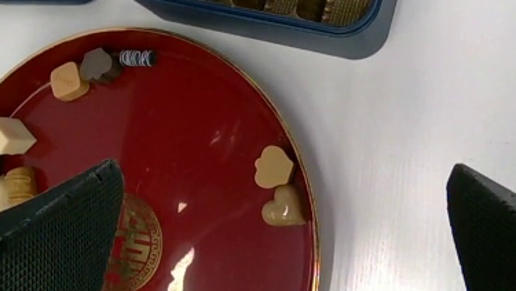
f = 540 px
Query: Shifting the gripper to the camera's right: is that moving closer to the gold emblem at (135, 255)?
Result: no
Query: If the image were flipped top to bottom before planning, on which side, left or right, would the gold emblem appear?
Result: left
